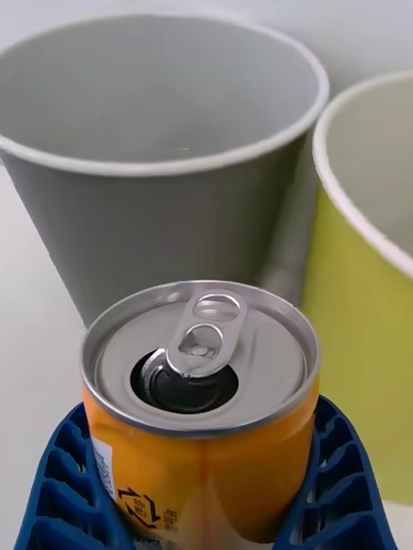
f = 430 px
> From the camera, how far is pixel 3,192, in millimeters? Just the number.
532
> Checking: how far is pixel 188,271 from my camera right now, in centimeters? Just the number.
24.1
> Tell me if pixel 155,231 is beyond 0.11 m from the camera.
yes
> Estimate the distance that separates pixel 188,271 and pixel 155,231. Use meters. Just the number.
0.038
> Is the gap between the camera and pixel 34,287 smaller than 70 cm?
yes
